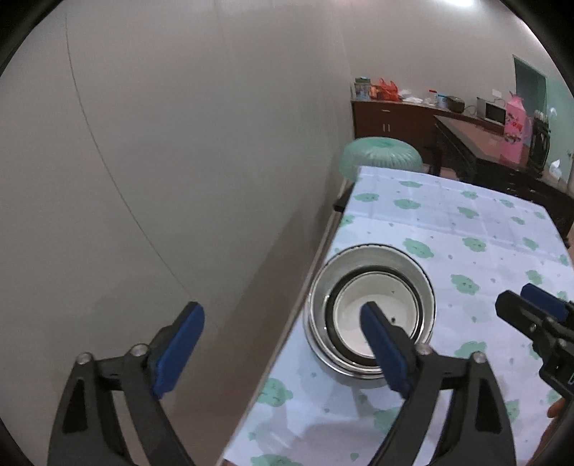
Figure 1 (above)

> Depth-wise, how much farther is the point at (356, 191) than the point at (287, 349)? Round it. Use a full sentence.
The camera's distance to the point at (356, 191) is greater than its distance to the point at (287, 349) by 10 inches.
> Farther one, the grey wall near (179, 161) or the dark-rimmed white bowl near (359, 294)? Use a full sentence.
Between the grey wall near (179, 161) and the dark-rimmed white bowl near (359, 294), the one lying at greater depth is the grey wall.
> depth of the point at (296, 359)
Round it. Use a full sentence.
The picture puts the point at (296, 359) at a depth of 11 inches.
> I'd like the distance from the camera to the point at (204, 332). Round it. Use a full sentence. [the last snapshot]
The point at (204, 332) appears at a camera distance of 19 inches.
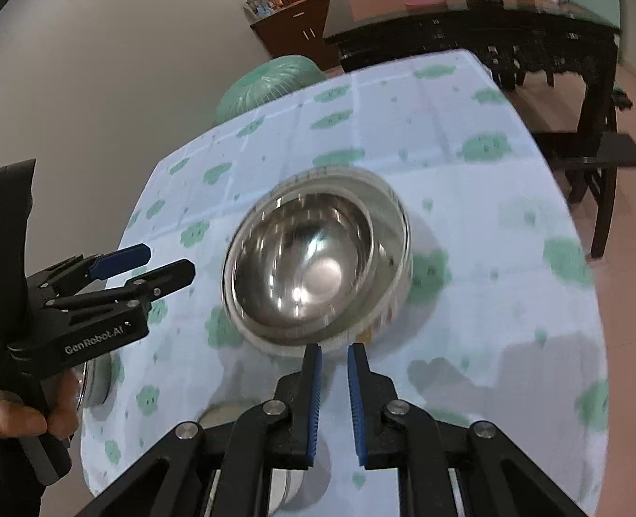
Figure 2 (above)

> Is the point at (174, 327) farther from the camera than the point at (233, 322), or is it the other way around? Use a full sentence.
Comparing the point at (174, 327) with the point at (233, 322), the object at greater depth is the point at (174, 327).
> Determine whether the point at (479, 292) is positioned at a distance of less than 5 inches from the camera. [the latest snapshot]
no
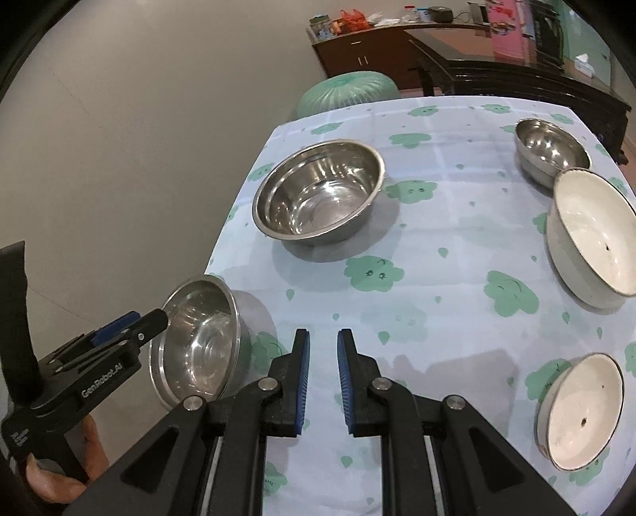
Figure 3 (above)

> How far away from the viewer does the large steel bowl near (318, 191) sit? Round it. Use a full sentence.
Along the camera's viewing axis, the large steel bowl near (318, 191) is 14 inches out.
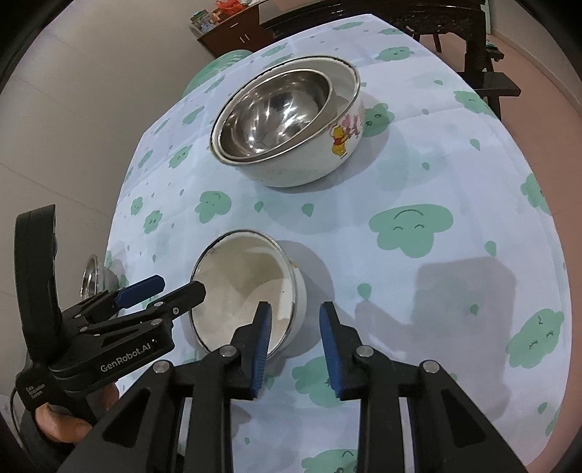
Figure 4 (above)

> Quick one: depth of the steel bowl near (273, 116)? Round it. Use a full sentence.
The steel bowl near (273, 116) has a depth from the camera of 8 inches.
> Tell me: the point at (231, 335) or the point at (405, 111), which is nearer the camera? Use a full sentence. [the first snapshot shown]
The point at (231, 335) and the point at (405, 111) differ in depth, and the closer of them is the point at (231, 335).
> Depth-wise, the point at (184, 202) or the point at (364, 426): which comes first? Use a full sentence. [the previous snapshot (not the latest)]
When the point at (184, 202) and the point at (364, 426) are compared by distance to the camera, the closer is the point at (364, 426).
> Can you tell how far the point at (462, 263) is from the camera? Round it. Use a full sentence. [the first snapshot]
The point at (462, 263) sits 13 inches from the camera.
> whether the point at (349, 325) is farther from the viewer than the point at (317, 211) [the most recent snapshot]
no
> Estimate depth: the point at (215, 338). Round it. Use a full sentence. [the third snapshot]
The camera is separated from the point at (215, 338) by 12 inches.
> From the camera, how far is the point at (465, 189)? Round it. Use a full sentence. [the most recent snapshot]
The point at (465, 189) lies at roughly 6 inches from the camera.
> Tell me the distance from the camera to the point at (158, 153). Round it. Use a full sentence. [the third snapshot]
The estimated depth of the point at (158, 153) from the camera is 20 inches.
